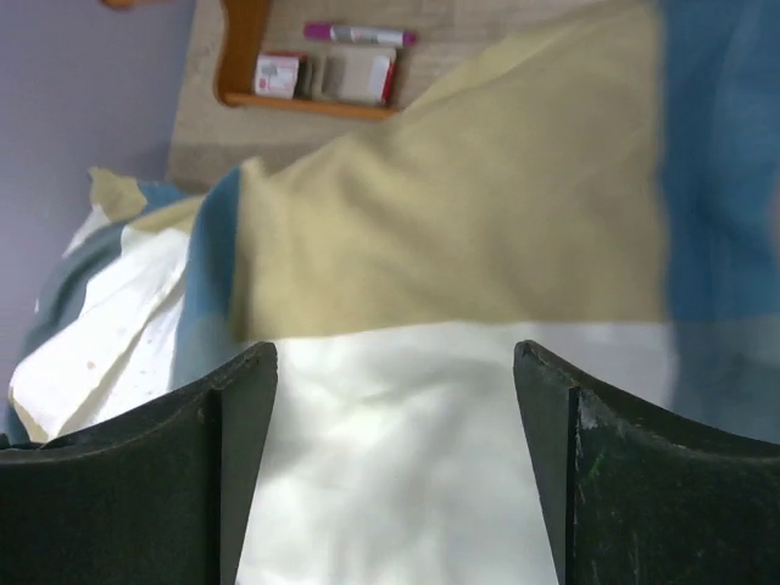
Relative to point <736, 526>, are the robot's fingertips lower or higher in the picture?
higher
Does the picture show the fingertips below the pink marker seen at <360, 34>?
yes
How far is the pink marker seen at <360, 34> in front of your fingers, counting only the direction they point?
38.2 cm
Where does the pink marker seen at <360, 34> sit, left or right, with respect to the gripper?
left
